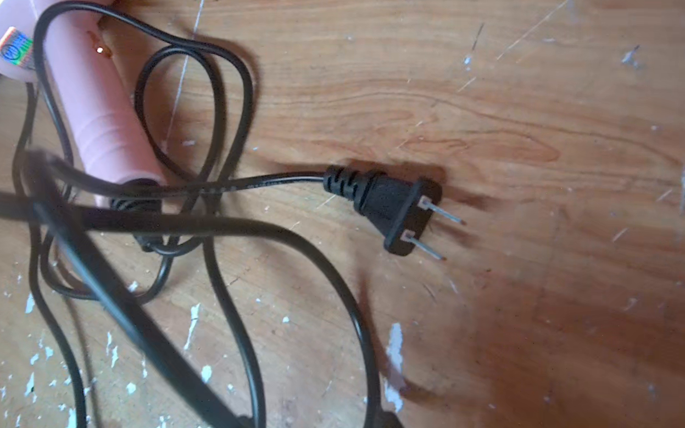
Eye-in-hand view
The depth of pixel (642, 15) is 13.3 centimeters.
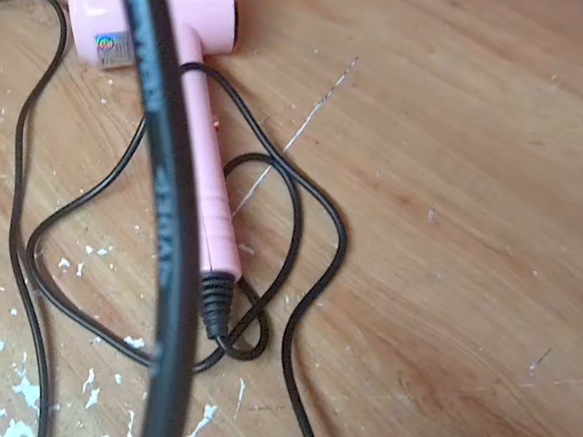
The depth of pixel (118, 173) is 33.7 centimeters.
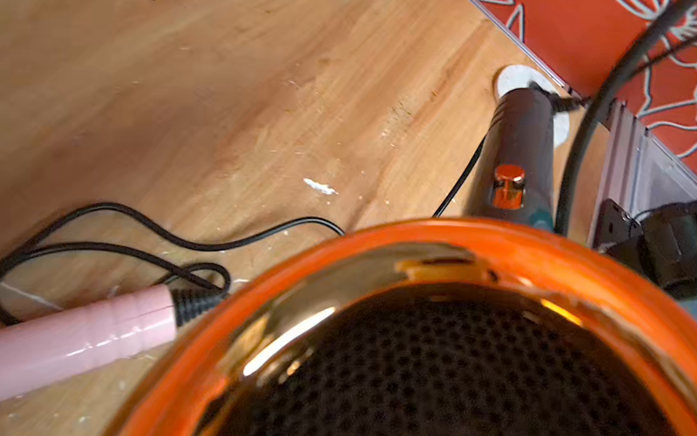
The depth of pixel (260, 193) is 38.2 centimeters.
